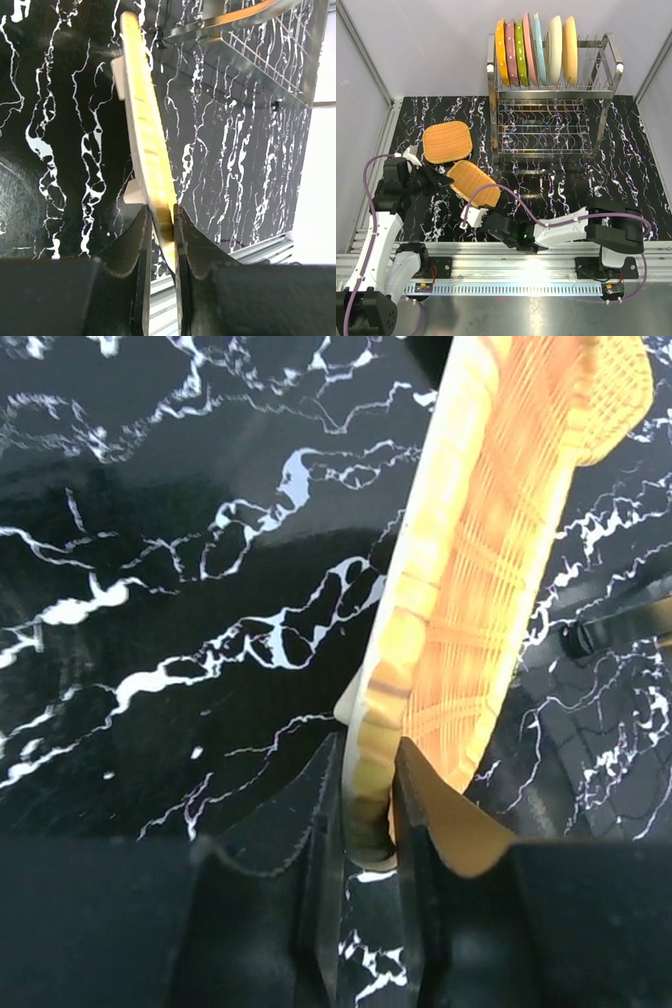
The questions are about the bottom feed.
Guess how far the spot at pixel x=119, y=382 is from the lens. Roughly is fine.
Roughly 22 centimeters.
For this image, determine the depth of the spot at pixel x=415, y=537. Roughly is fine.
11 centimeters or so.
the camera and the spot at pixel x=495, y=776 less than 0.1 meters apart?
nope
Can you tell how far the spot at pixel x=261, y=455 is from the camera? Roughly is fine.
I'd estimate 24 centimeters.
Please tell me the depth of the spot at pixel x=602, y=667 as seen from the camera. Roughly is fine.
The depth is 34 centimeters.
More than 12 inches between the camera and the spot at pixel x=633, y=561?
yep
